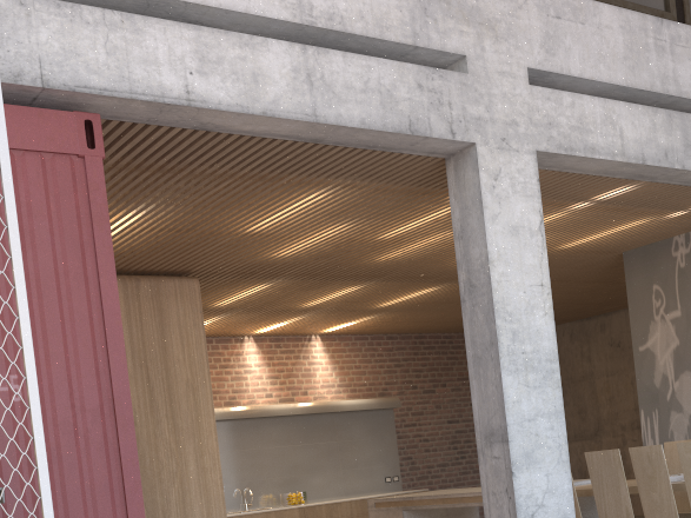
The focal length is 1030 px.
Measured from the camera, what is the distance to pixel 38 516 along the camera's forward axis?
5.03 metres

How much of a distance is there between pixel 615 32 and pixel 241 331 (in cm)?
756

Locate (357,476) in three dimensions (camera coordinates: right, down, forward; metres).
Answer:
(0.14, 3.05, 14.55)

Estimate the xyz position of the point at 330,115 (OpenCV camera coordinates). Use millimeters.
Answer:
(-77, -803, 6351)

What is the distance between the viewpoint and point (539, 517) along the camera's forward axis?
6.54 metres

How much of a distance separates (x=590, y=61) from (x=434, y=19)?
1.38m

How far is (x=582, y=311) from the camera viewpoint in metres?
15.6

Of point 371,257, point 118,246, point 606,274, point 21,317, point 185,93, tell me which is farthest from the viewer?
point 606,274

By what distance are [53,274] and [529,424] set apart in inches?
121

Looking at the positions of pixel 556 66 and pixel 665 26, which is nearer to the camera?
pixel 556 66

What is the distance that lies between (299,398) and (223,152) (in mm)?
8558

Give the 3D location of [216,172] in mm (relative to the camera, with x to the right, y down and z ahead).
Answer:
(-824, -531, 7077)

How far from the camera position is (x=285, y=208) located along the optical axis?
8.12m

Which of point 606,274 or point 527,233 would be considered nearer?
point 527,233

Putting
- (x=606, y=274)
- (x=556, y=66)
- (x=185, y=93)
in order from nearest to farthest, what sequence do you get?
(x=185, y=93) < (x=556, y=66) < (x=606, y=274)

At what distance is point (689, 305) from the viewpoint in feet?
34.1

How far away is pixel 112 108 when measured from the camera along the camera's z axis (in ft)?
19.1

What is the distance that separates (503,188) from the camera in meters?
6.97

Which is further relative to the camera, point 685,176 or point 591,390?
point 591,390

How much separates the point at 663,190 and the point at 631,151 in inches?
41.0

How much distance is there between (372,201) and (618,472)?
2.79 meters

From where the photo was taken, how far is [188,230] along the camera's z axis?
8.48 m

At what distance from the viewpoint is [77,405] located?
5276 millimetres
